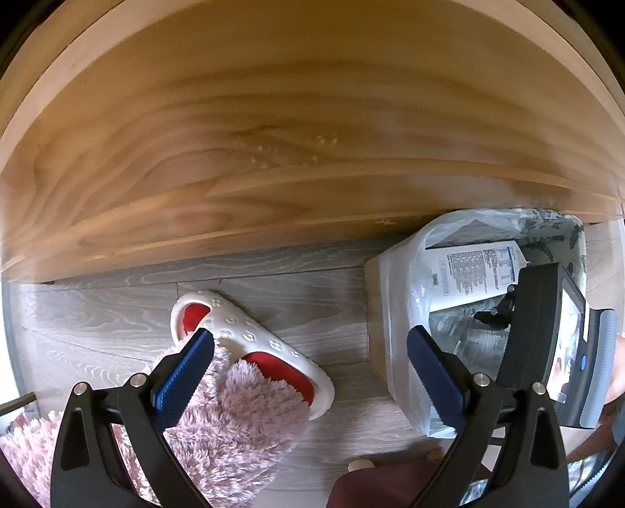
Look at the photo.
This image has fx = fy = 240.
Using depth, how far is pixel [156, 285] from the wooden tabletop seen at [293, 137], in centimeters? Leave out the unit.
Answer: 42.9
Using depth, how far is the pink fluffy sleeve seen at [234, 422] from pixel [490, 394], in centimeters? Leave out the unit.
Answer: 19.8
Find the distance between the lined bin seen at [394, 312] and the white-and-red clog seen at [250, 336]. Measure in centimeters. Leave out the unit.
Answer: 20.0
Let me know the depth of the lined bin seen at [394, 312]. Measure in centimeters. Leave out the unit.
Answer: 19.3
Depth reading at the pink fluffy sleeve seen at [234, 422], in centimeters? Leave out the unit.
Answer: 17.2
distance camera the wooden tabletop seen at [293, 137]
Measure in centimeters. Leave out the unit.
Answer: 6.8
